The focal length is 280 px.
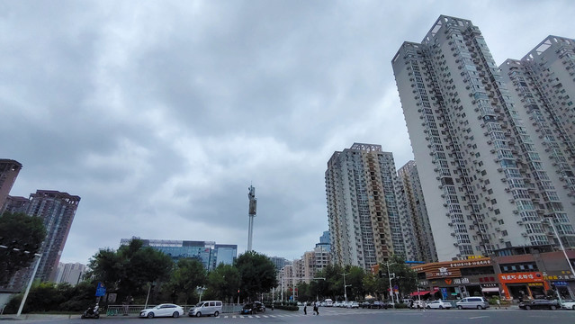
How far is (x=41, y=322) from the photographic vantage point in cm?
2333

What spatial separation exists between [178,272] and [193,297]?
19.7 ft

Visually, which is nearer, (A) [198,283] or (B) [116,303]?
(B) [116,303]

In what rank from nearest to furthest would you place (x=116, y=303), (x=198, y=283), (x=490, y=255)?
(x=116, y=303) < (x=198, y=283) < (x=490, y=255)

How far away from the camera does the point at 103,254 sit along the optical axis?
38.0 meters

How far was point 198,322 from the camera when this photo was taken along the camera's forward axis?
955 inches

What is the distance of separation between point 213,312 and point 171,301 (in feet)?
44.4

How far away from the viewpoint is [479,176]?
73.1m

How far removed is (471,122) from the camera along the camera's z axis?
7606cm

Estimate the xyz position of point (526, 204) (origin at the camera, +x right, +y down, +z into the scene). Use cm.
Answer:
(5369, 959, 6244)

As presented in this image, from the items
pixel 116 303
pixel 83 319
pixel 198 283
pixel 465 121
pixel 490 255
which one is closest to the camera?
pixel 83 319

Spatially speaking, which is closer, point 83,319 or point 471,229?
point 83,319

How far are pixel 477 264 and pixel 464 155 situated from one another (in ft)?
101

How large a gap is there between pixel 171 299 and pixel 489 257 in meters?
66.6

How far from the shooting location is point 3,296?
3328 cm

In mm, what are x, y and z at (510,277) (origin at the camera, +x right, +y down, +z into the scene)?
(46023, 23846, 57406)

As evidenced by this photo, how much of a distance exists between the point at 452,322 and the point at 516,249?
2258 inches

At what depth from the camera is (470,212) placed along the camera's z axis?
72500 mm

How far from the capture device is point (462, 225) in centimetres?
7106

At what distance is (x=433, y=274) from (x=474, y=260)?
1050 centimetres

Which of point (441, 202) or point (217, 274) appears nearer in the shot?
point (217, 274)

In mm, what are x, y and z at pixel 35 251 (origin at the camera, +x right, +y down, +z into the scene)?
(-38525, 13690, 42562)

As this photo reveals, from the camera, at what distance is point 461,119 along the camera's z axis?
261 feet
